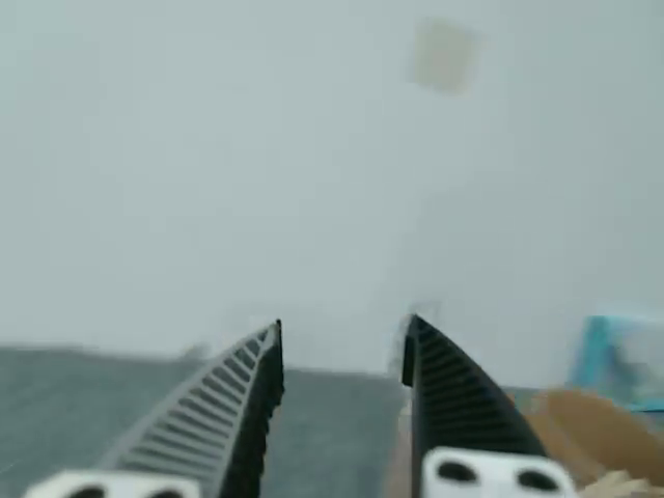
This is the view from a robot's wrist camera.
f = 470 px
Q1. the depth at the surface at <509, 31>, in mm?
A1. In this image, the depth of the surface at <509, 31> is roughly 405 millimetres.

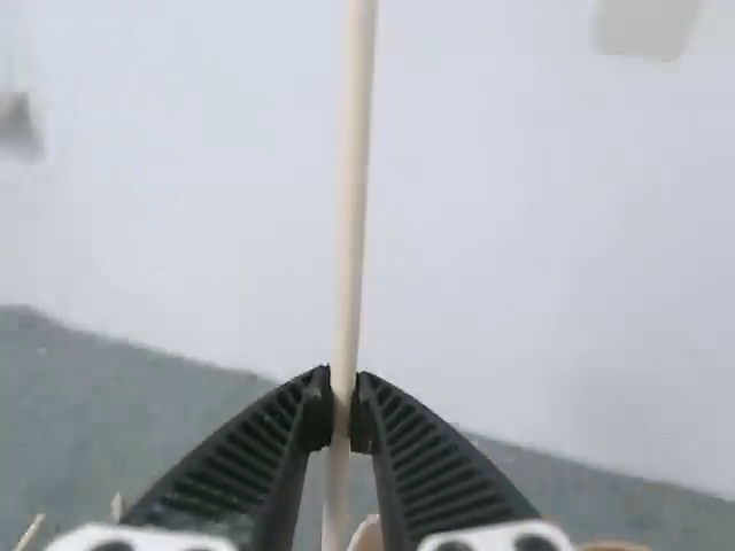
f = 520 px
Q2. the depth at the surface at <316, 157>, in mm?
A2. In this image, the depth of the surface at <316, 157> is roughly 443 millimetres.

